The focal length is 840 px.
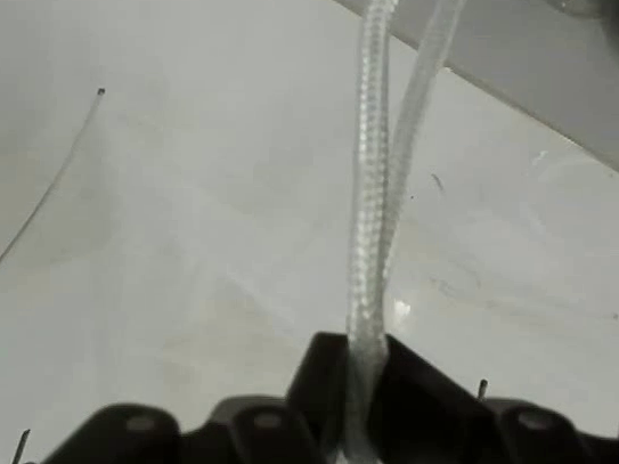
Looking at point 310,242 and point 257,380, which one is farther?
point 310,242

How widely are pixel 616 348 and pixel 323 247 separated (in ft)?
0.75

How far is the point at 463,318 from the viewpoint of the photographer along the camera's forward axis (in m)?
0.56

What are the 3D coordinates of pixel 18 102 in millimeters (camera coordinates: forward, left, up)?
(485, 173, 78)

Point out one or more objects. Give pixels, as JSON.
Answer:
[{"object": "rope", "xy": [371, 141]}]

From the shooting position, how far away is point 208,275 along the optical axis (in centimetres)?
47.9

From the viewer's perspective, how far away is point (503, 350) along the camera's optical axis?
1.835 ft

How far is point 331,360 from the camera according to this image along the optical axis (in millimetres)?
152

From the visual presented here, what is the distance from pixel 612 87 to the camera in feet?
2.54

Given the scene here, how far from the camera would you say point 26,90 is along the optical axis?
19.39 inches

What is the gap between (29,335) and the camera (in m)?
0.41

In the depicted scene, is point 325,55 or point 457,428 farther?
point 325,55

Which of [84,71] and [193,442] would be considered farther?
[84,71]

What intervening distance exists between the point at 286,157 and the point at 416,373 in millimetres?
415

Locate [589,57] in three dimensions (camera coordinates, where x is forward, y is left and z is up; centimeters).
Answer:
(78.3, -24.3, 15.3)

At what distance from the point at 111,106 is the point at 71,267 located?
12.0 cm

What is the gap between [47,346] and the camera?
1.360ft

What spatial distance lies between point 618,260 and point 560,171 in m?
0.08
